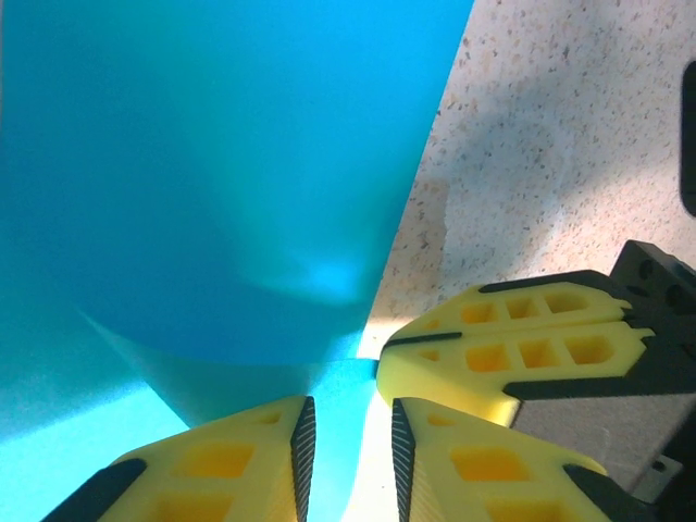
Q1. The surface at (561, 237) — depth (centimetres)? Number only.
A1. 20.8

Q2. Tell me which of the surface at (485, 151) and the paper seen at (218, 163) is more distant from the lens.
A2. surface at (485, 151)

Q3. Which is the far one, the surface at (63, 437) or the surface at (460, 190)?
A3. surface at (460, 190)

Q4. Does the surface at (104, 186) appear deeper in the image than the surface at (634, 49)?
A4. no

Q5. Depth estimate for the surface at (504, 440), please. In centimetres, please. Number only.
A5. 6.9

